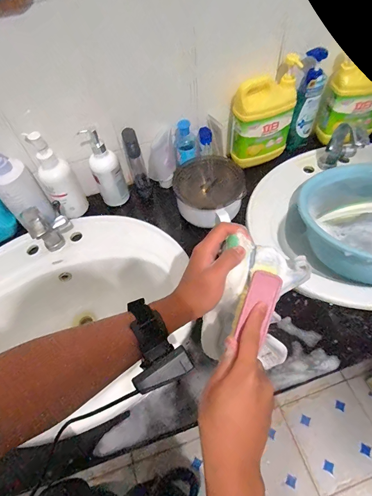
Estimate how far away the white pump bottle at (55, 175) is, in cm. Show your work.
Opposite edges: (27, 133), (81, 217)
True size ≈ 22.8 cm
Apparent size = √((81 − 27)² + (217 − 133)²) = 100 px
Focal length ≈ 300 px
Distance = focal length × true size ÷ apparent size = 300 × 22.8 ÷ 100 = 68.4 cm
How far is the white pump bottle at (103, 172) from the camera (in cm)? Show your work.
Opposite edges: (90, 128), (120, 206)
True size ≈ 19.9 cm
Apparent size = √((120 − 90)² + (206 − 128)²) = 84 px
Distance = focal length × true size ÷ apparent size = 300 × 19.9 ÷ 84 = 71.1 cm
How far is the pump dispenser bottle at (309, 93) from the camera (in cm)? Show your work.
Opposite edges: (319, 46), (298, 149)
True size ≈ 26.4 cm
Apparent size = √((319 − 298)² + (149 − 46)²) = 105 px
Distance = focal length × true size ÷ apparent size = 300 × 26.4 ÷ 105 = 75.4 cm
